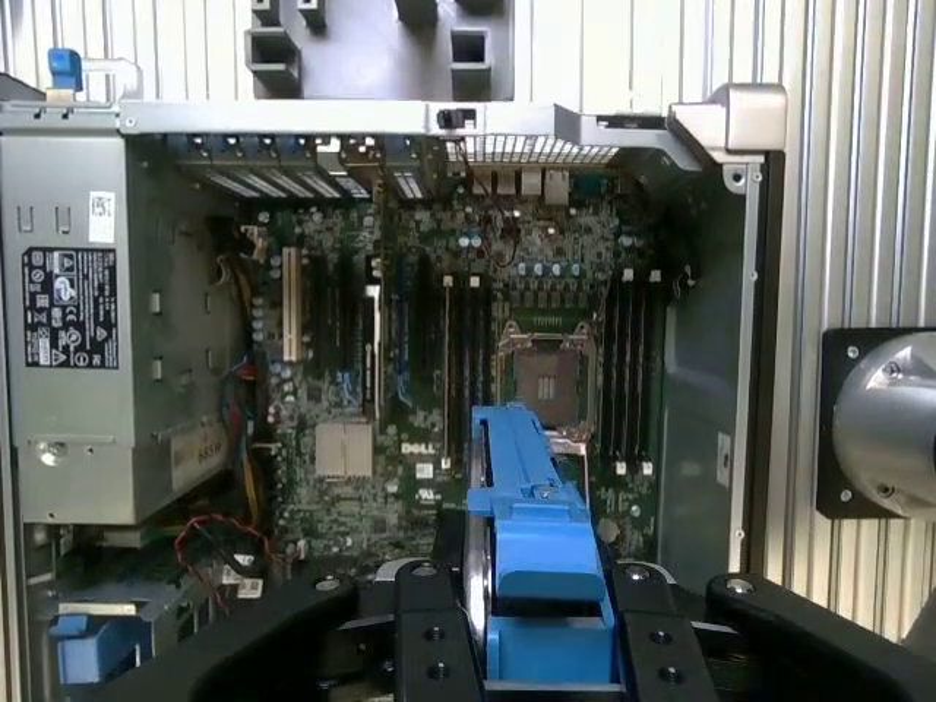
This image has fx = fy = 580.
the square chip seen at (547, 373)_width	0.05 metres
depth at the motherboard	0.45 metres
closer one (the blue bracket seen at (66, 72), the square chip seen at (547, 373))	the blue bracket
